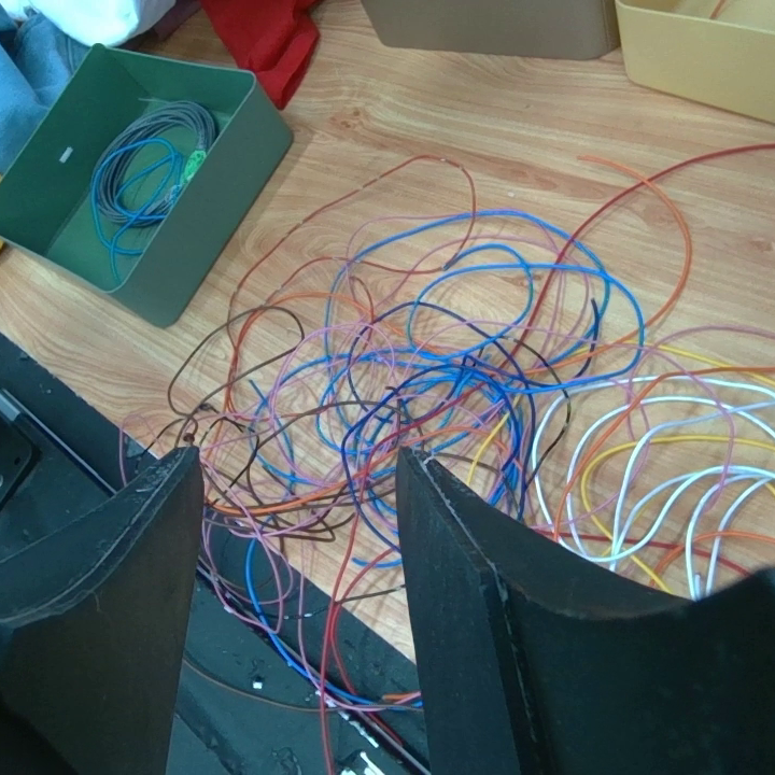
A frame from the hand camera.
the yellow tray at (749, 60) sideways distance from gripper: right 0.215 metres
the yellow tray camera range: 0.327 metres
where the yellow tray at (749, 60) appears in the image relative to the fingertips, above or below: above
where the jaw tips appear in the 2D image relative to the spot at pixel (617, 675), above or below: above
